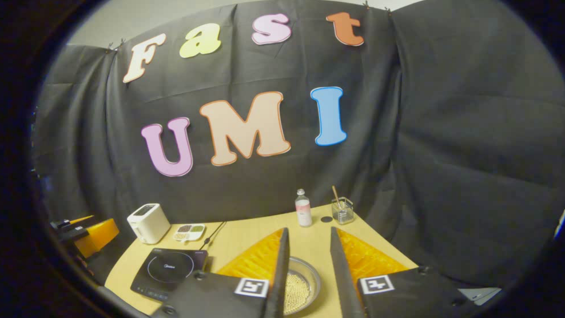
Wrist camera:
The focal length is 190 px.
Between the point at (284, 118) and the table at (237, 242), what's the distance? A rough figure will do. Answer: 638 millimeters
The table at (237, 242) is how far from the camera? A rough figure will do. Answer: 692 millimeters
Tell which is farther away: the point at (216, 209) or the point at (219, 64). Answer: The point at (216, 209)
So how far away from us is the point at (202, 138) in this picture? A rough figure will do. Answer: 767 millimeters
I need the depth offset of the point at (265, 161) relative to the point at (384, 282), please. A rough figure will do. Answer: 764 millimeters
I want to know how far the point at (216, 209) is from the point at (202, 138). A rough figure will do. Answer: 399 millimeters
Please determine how far apart the point at (384, 282) and the point at (201, 139) are. A rough figure will do. Answer: 838 millimeters
Find the distance between the point at (219, 64) and the point at (265, 161). A rough figure will do. Answer: 547 millimeters
